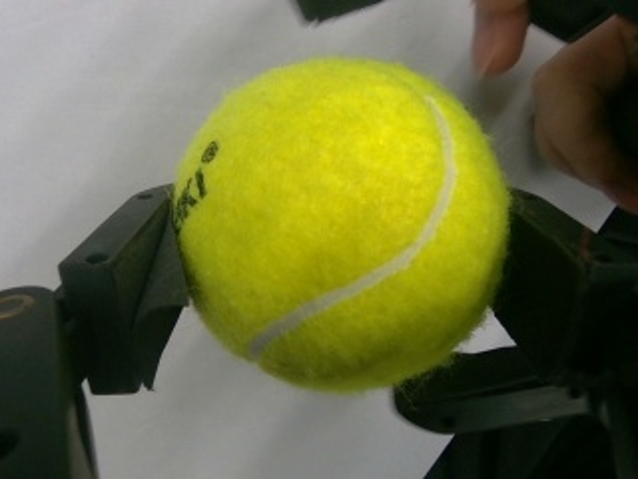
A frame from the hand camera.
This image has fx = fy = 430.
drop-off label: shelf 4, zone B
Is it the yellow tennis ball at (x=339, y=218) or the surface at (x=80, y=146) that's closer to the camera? The yellow tennis ball at (x=339, y=218), I think.
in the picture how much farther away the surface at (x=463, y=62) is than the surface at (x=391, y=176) by 0.113 metres
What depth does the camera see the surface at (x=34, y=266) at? Approximately 0.154 metres.
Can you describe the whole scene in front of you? A bright yellow tennis ball with a curved white seam and some black lettering is held between my dark gripper jaws. Behind it is a pale, whitish surface, and part of a person's hand is visible at the upper right.
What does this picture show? It shows a fuzzy yellow ball between the black jaws of a gripper, with a pale background and part of someone's hand nearby.
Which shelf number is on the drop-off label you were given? The label says shelf 4.
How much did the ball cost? I can't tell the ball's price from this photo.
